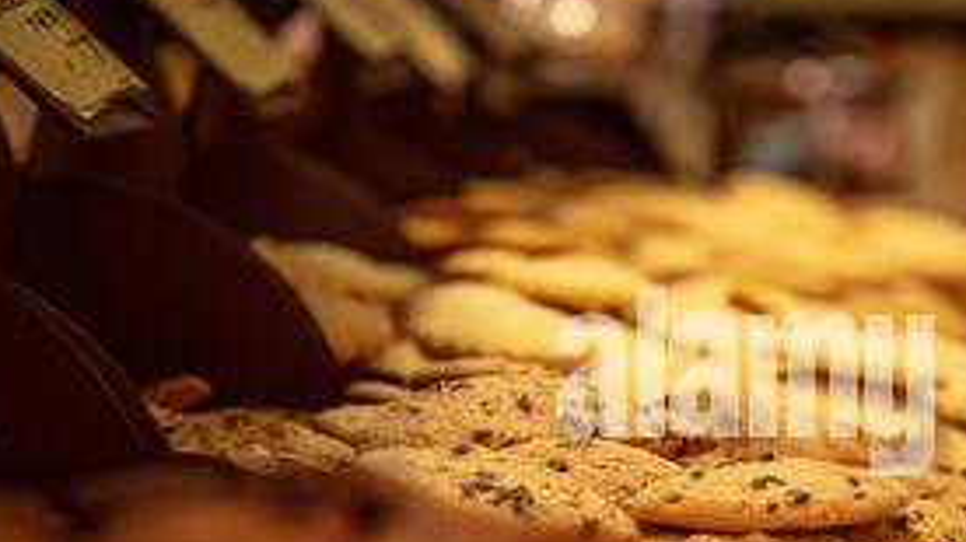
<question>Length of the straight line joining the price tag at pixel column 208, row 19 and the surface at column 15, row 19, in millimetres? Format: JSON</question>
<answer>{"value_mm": 161}</answer>
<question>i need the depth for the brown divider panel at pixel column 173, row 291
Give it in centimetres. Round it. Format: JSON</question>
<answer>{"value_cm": 81}</answer>
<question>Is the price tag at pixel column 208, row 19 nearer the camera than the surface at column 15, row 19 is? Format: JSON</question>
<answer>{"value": false}</answer>
